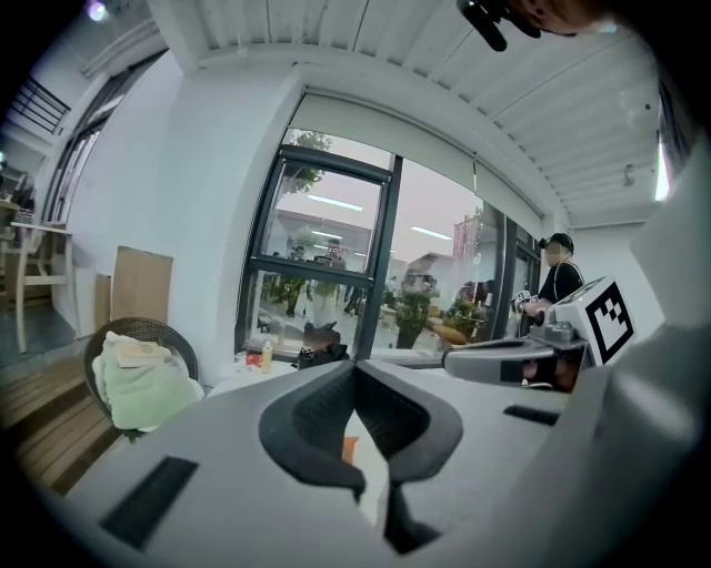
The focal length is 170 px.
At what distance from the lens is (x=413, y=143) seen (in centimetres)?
115.8

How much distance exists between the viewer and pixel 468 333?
5.110 feet

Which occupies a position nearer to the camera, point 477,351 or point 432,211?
point 477,351

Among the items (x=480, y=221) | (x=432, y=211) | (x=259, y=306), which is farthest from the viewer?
(x=480, y=221)

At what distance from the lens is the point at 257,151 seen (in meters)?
0.735

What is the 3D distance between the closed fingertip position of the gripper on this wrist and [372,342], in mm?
1153

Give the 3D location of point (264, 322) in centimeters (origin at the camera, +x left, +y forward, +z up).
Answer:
(68.2, 116.4, -31.9)

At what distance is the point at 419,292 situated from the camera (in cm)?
135.5

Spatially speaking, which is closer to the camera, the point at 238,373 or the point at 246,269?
the point at 238,373

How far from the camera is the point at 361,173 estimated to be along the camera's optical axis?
114.5cm

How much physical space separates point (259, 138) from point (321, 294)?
1.108m

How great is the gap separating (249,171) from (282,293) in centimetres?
82.7

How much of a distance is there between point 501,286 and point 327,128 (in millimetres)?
2444

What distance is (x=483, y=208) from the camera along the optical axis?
1.490 metres

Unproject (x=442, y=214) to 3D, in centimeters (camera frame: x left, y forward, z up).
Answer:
(-79.6, 135.7, 59.8)

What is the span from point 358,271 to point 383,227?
1.216 ft

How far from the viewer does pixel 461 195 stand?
1.396 metres

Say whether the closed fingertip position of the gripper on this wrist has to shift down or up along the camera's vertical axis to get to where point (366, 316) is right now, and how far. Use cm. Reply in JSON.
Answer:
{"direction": "down", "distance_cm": 21.3}

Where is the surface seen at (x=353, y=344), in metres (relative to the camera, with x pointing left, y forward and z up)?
(0.007, 1.276, -0.509)

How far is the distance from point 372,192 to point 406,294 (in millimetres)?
855

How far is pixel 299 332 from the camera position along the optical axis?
47.66 inches

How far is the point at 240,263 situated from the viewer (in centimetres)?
92.1

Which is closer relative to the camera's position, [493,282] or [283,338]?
[283,338]

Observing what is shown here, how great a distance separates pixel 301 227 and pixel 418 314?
116.4cm

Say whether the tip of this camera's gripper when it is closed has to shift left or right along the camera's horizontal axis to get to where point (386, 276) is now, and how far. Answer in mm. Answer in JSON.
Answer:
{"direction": "right", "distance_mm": 219}

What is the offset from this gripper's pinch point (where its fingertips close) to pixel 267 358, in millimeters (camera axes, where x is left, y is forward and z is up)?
(534, 776, -420)

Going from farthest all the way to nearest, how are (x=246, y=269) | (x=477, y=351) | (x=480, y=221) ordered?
(x=480, y=221)
(x=246, y=269)
(x=477, y=351)
